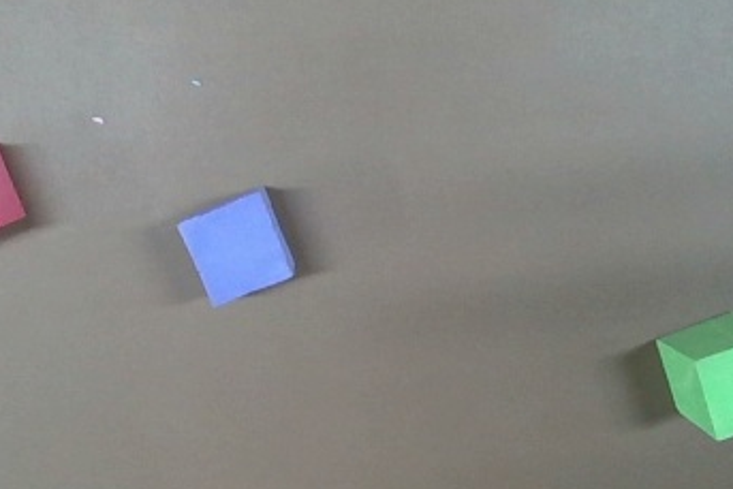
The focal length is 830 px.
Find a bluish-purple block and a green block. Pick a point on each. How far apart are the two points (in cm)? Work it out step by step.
Bluish-purple block: at (234, 240), depth ≈ 55.7 cm
Green block: at (727, 368), depth ≈ 55.8 cm
Offset across the image ≈ 34.6 cm
Depth offset = 55.8 - 55.7 = 0.1 cm
Straight-line distance = sqrt(offset across the image^2 + depth offset^2) = sqrt(34.6^2 + 0.1^2) = 34.6 cm
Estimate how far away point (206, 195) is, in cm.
61.3
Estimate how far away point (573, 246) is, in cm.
61.1
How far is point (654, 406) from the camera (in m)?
0.625
